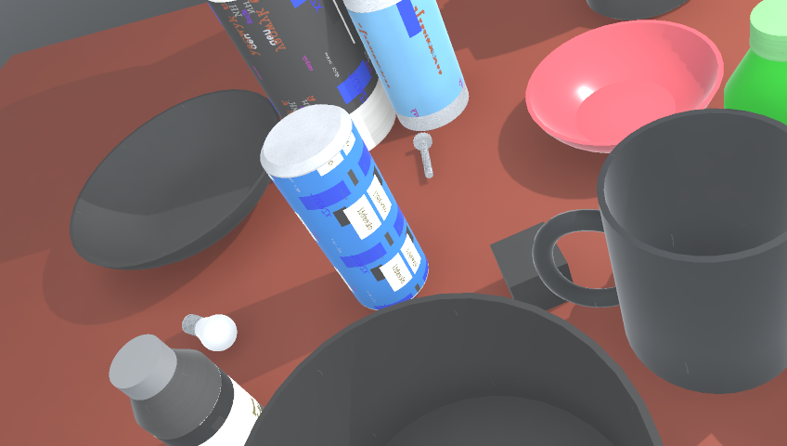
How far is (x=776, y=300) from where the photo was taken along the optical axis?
264mm

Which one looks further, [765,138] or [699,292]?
[765,138]

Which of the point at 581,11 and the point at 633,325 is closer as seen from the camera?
the point at 633,325

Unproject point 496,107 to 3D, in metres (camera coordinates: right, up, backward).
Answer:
(0.080, 0.089, -0.511)

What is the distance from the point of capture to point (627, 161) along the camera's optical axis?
30.2 centimetres

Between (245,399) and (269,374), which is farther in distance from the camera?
(269,374)

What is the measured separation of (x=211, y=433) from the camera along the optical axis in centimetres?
34.9

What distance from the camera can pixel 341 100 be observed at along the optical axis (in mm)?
495

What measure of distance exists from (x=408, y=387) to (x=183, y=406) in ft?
0.38

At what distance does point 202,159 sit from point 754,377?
470 mm

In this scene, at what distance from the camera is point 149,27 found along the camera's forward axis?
86.0cm

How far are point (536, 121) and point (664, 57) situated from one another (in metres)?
0.11

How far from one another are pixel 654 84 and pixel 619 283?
0.21m

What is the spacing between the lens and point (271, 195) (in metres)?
0.54

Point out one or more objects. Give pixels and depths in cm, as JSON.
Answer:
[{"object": "bowl", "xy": [622, 81], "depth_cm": 47.3}]

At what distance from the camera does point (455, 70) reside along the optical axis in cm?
50.3

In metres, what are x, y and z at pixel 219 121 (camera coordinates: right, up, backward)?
(-0.158, 0.092, -0.600)

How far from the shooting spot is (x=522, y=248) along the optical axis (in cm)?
37.3
